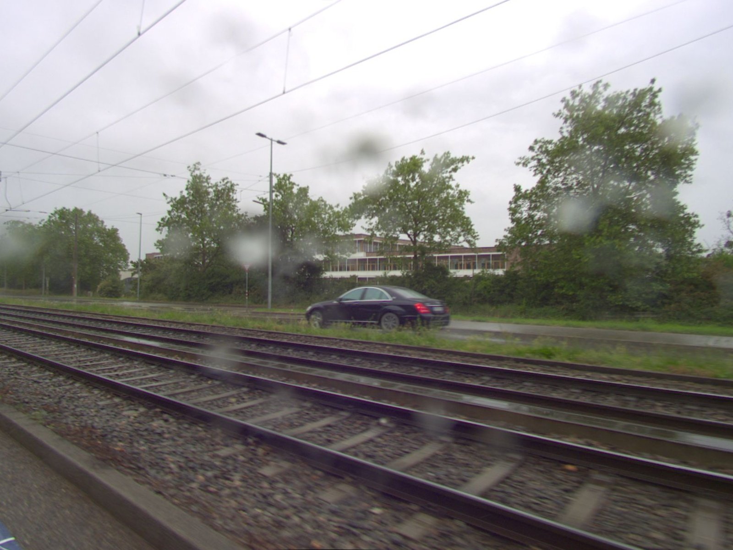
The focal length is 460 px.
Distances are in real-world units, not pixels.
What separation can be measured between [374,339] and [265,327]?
397 cm

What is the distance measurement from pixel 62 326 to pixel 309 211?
24673 mm

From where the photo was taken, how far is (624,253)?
25214 mm

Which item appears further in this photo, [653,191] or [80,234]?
[80,234]

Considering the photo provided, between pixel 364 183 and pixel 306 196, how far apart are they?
8766mm

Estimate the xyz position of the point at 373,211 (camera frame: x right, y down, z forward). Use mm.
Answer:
(409, -4242, 31281)

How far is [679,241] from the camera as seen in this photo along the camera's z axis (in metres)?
27.3

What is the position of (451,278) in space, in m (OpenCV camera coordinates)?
(6.32, 0.25, 35.20)

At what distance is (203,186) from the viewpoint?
4626 cm

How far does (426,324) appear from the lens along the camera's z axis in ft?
36.9

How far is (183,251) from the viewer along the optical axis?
4717cm

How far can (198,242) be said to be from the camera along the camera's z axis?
4644 centimetres

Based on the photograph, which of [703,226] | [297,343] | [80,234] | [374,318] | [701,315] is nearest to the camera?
[297,343]

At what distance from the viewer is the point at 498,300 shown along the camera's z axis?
31.2 metres

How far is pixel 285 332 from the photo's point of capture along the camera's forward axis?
13.1 meters

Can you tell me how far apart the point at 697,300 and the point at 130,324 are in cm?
2838

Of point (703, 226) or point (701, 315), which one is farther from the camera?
point (703, 226)

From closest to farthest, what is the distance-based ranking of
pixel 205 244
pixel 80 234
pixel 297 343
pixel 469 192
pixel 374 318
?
pixel 297 343
pixel 374 318
pixel 469 192
pixel 205 244
pixel 80 234

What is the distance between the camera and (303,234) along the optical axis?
36.7m

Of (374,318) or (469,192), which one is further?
(469,192)

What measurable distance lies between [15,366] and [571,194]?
30920mm

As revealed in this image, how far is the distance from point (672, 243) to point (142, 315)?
88.6 feet

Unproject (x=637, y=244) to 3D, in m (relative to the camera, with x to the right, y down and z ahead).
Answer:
(14.62, -1.59, 26.03)
